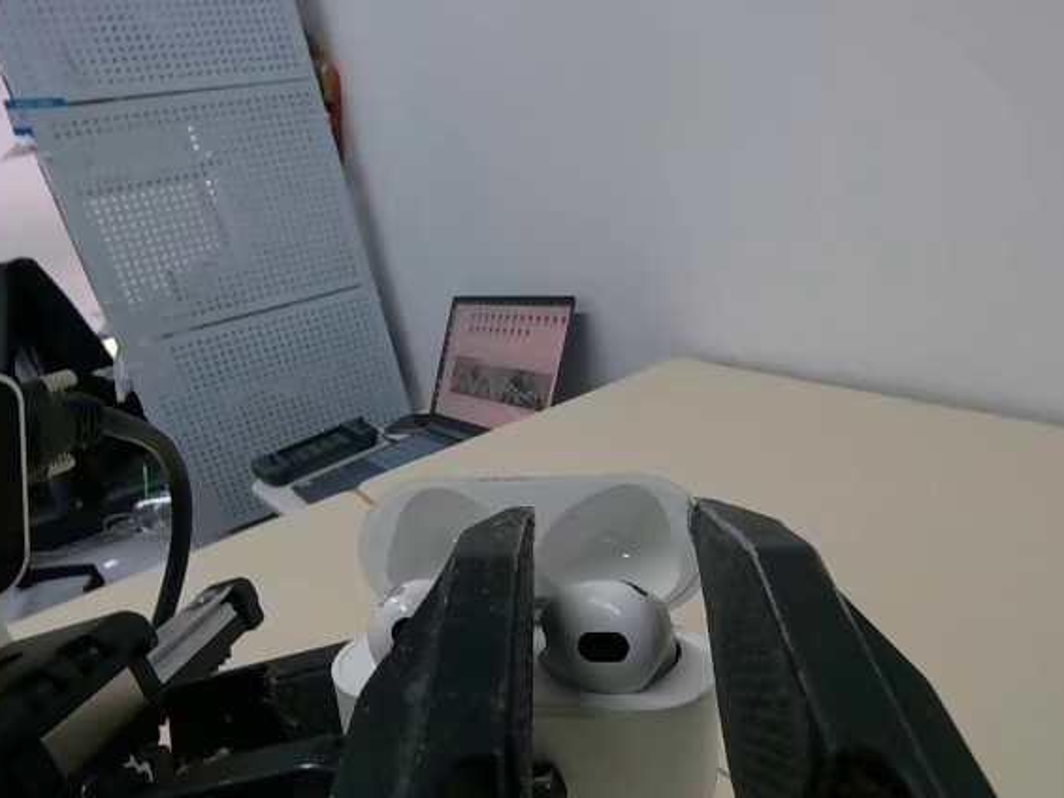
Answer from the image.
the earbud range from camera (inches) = 4
